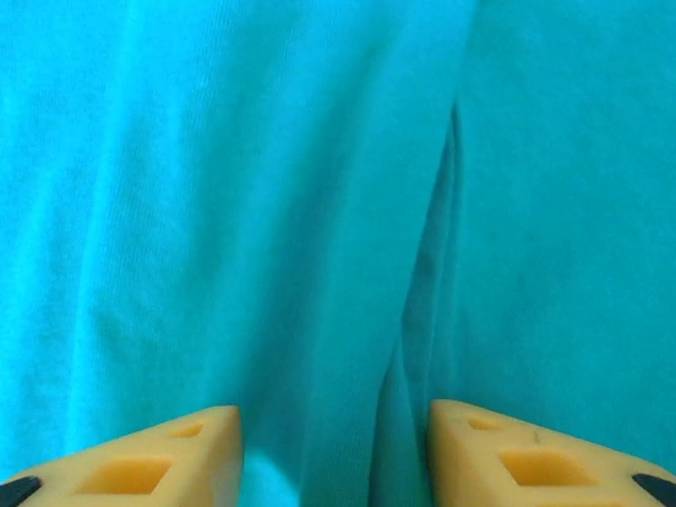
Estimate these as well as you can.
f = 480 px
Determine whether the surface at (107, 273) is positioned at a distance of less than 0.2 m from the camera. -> Yes.
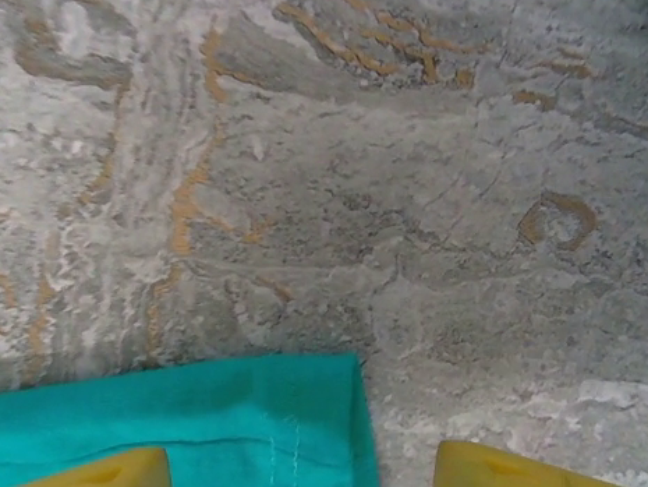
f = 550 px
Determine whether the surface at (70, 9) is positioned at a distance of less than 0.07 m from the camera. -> No.
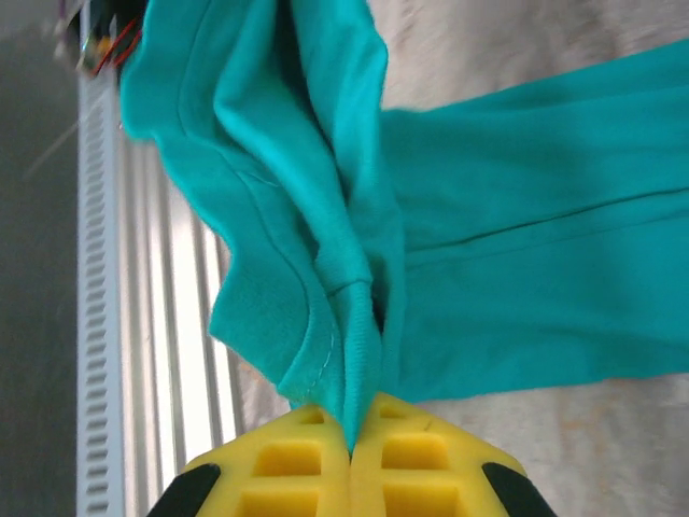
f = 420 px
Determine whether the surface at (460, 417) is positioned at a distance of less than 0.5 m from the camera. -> Yes.
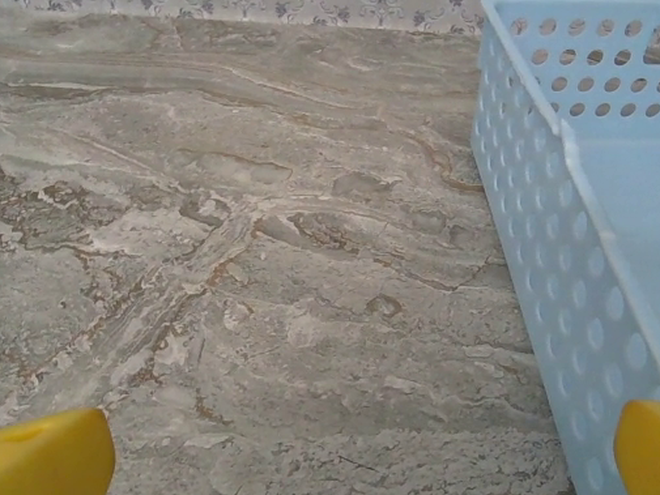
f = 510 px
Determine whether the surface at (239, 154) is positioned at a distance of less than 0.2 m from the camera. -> No.
